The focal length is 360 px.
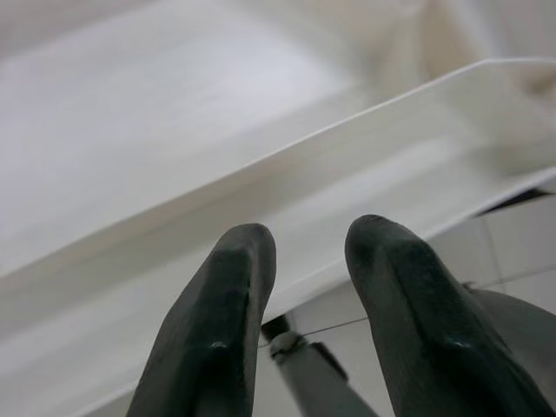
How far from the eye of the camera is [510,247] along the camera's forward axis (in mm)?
869

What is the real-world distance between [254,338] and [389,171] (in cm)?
11.9

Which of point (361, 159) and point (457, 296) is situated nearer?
point (457, 296)

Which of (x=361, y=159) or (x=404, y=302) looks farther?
(x=361, y=159)

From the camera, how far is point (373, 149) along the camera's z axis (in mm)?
166

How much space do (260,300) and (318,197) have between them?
0.286 ft

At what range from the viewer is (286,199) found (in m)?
0.156

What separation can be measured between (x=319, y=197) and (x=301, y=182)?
1.0 centimetres

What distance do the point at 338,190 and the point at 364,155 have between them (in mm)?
21

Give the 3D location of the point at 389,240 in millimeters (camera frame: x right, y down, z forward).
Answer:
(24, 7, 79)

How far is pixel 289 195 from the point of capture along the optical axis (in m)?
0.157

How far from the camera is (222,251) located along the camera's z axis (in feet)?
0.245

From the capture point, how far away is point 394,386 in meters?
0.068

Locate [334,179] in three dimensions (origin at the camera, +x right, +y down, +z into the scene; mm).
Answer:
(24, -13, 162)

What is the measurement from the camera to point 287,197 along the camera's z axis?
6.15 inches

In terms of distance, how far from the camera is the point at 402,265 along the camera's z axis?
69 millimetres

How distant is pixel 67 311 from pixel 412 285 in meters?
0.135

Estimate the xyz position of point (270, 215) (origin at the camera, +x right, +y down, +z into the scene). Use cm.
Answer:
(-0.5, 0.3, 15.2)

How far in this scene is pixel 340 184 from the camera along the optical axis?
163mm
